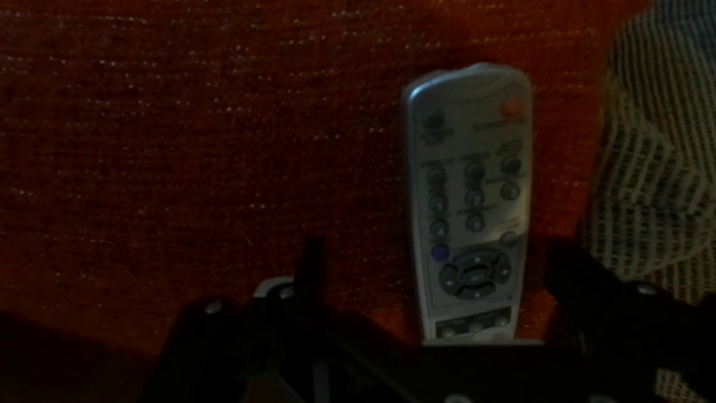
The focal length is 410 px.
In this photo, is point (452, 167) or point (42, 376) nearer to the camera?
point (452, 167)

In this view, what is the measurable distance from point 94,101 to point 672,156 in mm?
240

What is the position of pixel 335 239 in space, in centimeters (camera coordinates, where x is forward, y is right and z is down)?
(17.4, -1.1, 1.5)

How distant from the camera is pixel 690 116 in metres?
0.279

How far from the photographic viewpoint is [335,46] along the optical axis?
167 millimetres

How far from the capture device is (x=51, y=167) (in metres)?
0.179

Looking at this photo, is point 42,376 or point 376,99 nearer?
point 376,99

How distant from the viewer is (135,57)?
0.175m

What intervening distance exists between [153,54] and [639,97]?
319mm

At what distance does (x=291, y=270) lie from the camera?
0.591ft

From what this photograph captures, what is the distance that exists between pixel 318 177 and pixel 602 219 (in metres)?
0.122

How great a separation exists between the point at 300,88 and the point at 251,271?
0.267ft

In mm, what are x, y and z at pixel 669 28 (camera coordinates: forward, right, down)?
(333, 250, -142)

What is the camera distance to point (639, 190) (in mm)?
167

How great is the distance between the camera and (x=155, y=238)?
0.181 metres

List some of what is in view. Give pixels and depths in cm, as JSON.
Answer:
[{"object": "fleece", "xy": [224, 139], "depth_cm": 16.9}]

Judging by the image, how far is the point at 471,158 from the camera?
0.147 metres

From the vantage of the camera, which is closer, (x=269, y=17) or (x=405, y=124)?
(x=405, y=124)
